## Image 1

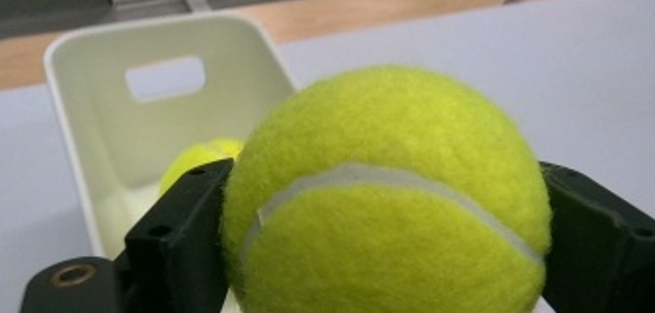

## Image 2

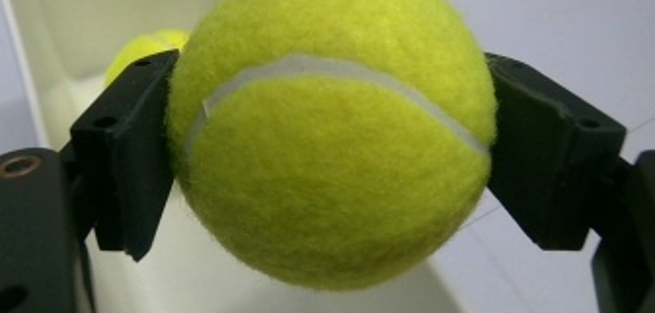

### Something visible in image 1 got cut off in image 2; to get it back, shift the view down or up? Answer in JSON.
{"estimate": "up"}

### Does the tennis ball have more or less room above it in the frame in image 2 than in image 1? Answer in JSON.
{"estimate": "less"}

